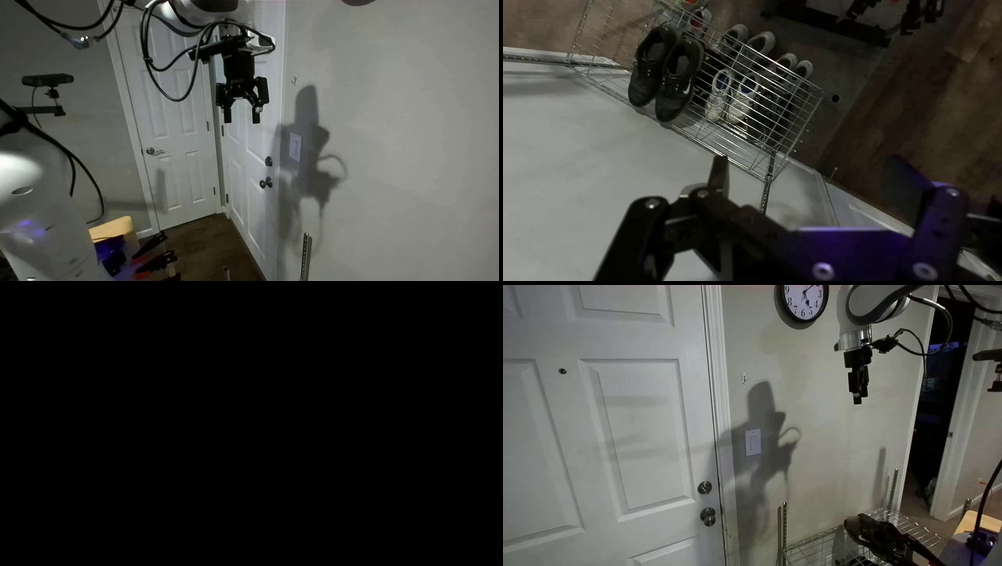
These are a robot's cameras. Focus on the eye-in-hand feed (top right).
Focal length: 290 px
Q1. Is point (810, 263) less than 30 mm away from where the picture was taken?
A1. no

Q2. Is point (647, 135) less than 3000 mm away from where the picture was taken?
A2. yes

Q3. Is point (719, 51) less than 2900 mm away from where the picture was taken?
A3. yes

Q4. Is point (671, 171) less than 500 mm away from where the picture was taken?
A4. no

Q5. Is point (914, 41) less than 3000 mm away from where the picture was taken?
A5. yes

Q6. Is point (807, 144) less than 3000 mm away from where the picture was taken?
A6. yes

